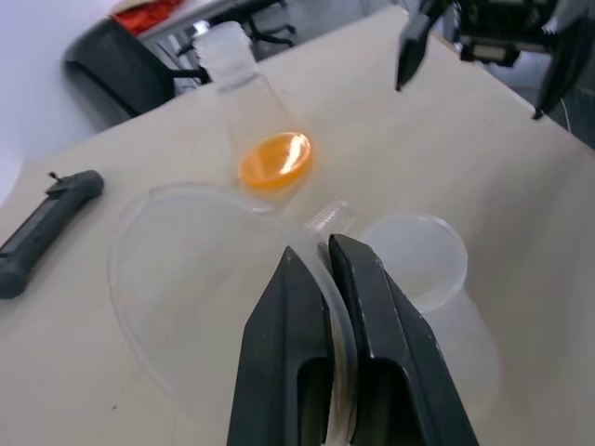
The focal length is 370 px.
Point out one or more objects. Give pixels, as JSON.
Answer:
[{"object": "clear funnel", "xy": [186, 280]}]

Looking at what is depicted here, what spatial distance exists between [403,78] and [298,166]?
0.17 m

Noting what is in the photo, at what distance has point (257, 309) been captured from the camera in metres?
0.07

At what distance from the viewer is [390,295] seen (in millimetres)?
68

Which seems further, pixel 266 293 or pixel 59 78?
pixel 59 78

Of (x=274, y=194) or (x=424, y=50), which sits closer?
(x=424, y=50)

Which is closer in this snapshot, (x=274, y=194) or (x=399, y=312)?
(x=399, y=312)

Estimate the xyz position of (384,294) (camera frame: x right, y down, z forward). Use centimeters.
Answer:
(1.6, 1.3, 6.8)

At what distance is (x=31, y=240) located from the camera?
0.50 meters

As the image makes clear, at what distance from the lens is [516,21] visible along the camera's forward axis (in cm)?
23.2

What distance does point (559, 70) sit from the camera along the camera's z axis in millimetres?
225

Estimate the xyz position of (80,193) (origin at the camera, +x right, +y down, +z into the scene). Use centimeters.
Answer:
(-32.9, -4.7, 55.3)

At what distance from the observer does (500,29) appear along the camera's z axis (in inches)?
9.40

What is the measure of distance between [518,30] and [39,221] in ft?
1.95

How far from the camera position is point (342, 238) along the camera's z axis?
85 millimetres

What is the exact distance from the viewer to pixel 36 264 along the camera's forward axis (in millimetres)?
533

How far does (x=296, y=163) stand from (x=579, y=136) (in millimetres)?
269
